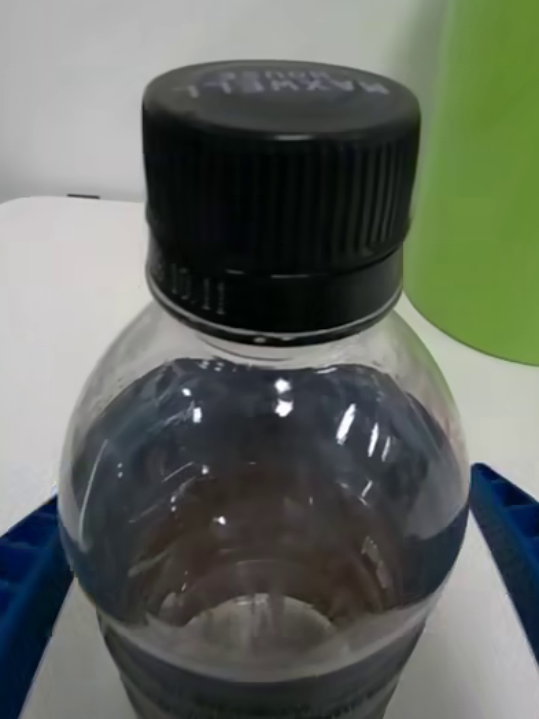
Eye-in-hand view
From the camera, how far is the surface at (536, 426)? About 260 millimeters
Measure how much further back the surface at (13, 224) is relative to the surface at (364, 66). About 56 millimeters
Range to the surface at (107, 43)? About 364 millimeters
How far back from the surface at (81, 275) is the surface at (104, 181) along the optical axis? About 78 millimeters
